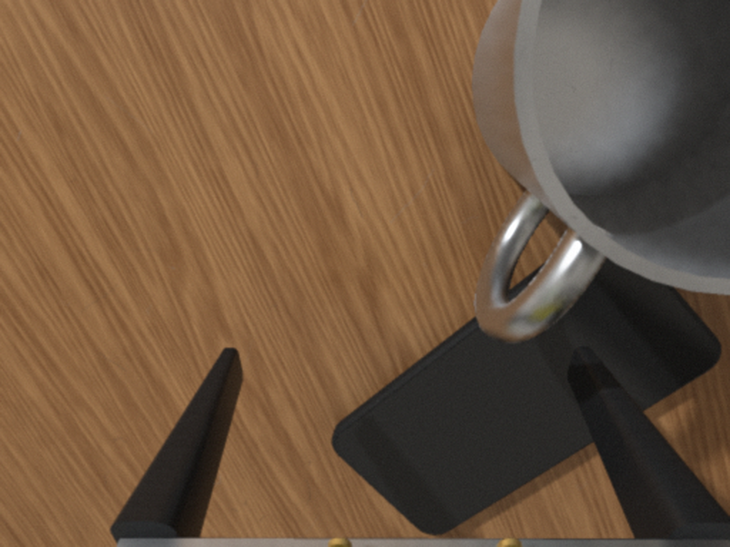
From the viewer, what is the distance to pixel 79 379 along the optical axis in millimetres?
230

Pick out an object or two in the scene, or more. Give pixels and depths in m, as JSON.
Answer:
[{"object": "mug", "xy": [606, 146], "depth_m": 0.166}, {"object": "phone", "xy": [516, 399], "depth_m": 0.195}]

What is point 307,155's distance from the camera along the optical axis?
0.18 metres

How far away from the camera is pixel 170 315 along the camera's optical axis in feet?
0.70

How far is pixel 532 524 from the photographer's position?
22.4cm

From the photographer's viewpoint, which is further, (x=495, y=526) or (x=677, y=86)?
(x=495, y=526)

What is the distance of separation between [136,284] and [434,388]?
131 millimetres

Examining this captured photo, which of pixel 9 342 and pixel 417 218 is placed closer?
pixel 417 218

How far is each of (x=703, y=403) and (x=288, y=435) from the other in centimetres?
17.1

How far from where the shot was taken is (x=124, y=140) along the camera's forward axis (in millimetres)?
190

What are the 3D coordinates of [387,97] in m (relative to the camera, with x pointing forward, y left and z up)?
(0.173, -0.008, 0.061)

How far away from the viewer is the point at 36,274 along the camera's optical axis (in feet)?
0.70

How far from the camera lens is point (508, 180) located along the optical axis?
0.18 meters

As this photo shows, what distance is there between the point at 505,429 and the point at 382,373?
5.4 cm

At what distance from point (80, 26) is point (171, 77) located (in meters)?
0.04

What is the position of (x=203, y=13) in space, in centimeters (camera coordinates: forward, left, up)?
(17.2, 5.6, 9.0)

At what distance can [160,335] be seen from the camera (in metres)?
0.22

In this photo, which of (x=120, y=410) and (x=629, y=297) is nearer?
(x=629, y=297)
